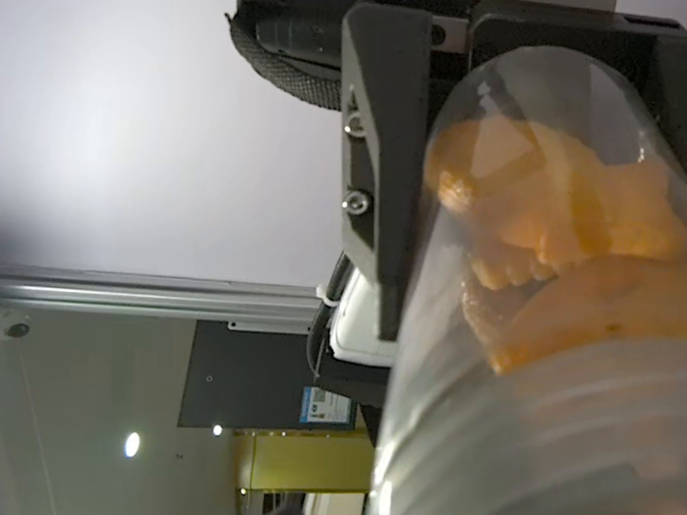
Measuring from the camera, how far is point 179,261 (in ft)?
2.885

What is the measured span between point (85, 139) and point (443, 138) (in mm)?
732

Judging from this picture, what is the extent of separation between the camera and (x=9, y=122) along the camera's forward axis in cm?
82.6

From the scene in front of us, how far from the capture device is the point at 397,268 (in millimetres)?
136

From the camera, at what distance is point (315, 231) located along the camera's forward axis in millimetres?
822

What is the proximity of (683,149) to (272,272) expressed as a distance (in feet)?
2.423

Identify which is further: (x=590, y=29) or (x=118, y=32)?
(x=118, y=32)

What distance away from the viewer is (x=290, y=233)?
32.82 inches

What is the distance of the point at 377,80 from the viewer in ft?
0.510

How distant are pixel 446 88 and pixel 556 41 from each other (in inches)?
1.24

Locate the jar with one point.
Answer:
[621,445]

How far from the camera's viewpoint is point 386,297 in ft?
0.450

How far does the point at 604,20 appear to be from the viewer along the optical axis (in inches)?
6.72

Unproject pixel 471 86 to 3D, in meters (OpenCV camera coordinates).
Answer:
(0.030, -0.038, 0.157)

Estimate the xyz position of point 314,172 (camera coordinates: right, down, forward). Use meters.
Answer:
(-0.027, -0.089, 0.781)

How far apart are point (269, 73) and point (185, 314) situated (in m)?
0.683
